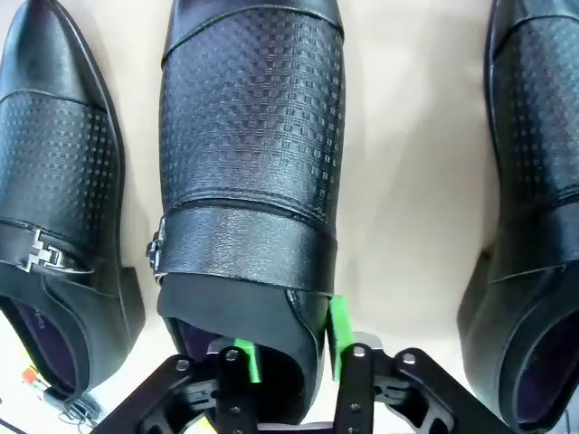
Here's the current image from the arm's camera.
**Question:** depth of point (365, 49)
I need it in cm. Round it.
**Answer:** It's about 14 cm away.

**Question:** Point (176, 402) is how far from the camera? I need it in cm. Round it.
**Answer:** Depth: 9 cm.

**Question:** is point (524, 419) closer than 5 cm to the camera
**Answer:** no

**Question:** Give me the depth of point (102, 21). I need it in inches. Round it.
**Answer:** It's about 6 in away.

